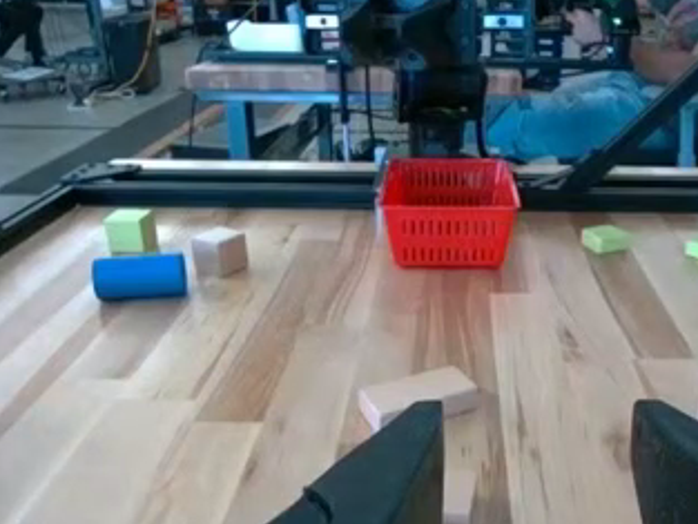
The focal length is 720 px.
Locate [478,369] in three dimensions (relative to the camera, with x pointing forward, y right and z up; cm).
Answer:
(45.3, 8.3, -6.8)

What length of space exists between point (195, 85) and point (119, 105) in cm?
322.3

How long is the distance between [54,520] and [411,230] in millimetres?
334

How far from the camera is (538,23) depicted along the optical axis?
0.55 m

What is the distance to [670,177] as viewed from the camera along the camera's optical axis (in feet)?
2.49

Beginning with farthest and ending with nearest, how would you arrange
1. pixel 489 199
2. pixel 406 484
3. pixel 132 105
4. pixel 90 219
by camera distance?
pixel 132 105, pixel 90 219, pixel 489 199, pixel 406 484

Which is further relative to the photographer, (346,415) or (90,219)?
(90,219)

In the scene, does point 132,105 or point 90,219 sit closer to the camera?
point 90,219

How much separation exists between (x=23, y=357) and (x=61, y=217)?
11.56 inches

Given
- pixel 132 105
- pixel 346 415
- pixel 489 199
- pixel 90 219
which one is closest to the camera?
pixel 346 415

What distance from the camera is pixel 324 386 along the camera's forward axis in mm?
446

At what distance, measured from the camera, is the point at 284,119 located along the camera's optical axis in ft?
7.62

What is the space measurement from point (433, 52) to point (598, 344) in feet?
0.82

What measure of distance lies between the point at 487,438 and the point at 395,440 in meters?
0.31

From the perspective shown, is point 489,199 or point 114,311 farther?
point 489,199

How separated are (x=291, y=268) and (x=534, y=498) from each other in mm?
337

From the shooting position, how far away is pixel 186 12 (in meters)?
4.70

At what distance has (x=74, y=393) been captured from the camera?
1.502ft

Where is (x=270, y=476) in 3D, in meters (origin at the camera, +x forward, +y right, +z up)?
(0.369, -0.038, -0.108)

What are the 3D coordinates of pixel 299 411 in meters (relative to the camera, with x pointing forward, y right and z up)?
(0.422, -0.027, -0.086)

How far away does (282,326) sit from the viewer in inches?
20.68

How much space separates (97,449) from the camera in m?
0.40

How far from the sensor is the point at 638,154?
0.81 meters
